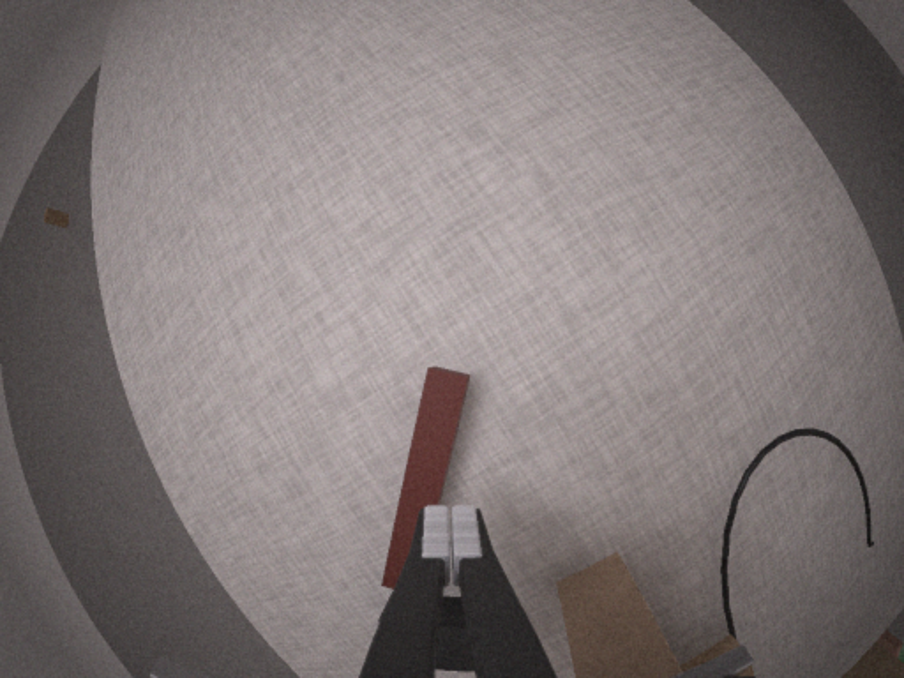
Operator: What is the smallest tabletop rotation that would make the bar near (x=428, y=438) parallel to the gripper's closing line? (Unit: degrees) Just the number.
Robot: 78
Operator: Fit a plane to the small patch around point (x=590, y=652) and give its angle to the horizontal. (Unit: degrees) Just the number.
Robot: 90
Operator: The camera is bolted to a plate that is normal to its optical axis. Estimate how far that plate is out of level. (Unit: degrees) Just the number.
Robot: 8
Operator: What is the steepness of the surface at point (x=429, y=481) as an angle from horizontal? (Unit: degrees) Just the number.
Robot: 0
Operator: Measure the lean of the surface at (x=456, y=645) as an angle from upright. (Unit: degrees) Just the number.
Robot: 90
